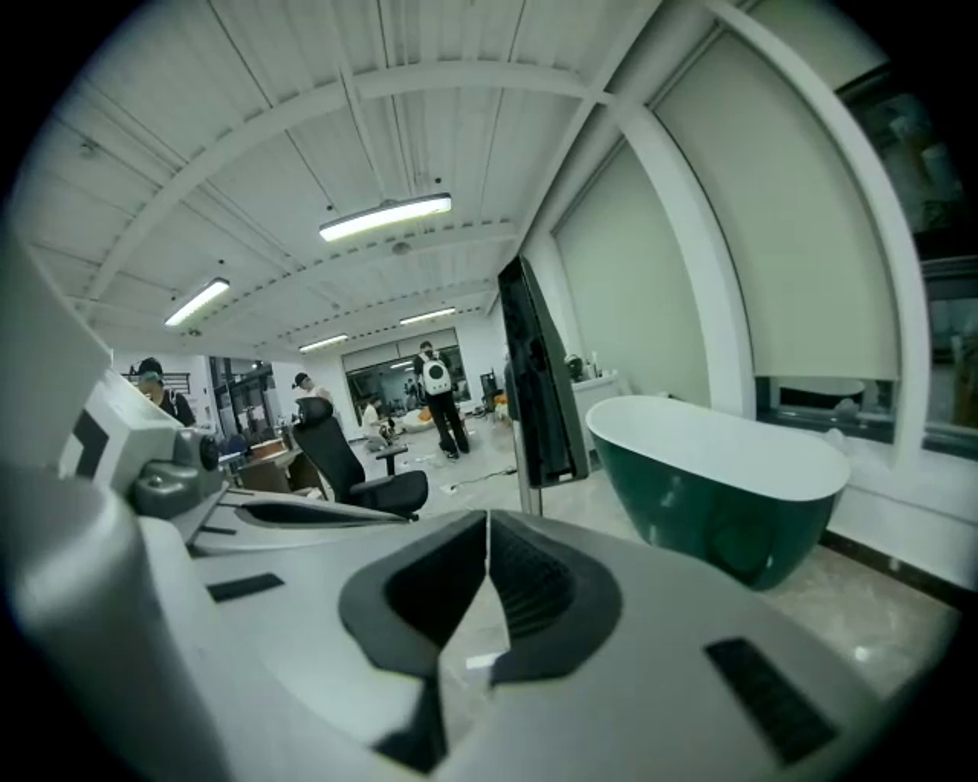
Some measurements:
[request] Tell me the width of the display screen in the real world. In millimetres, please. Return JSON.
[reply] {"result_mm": 50}
